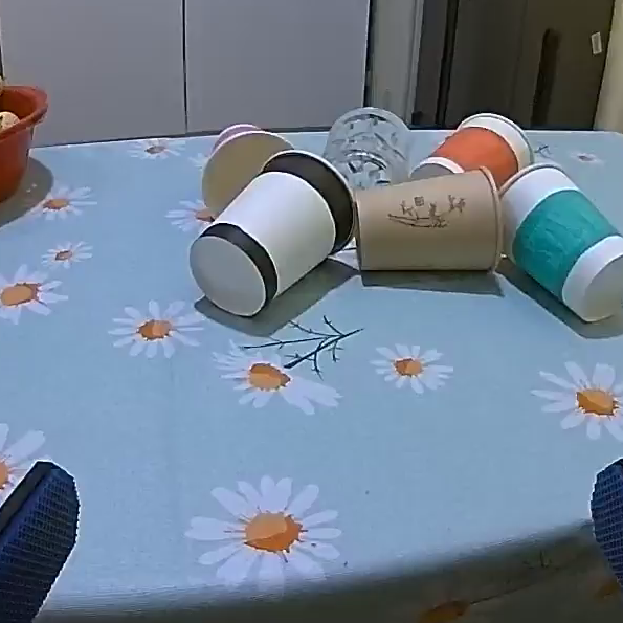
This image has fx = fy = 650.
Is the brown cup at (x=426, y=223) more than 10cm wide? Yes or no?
No.
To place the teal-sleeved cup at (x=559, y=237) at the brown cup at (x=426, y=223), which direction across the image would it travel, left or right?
Left.
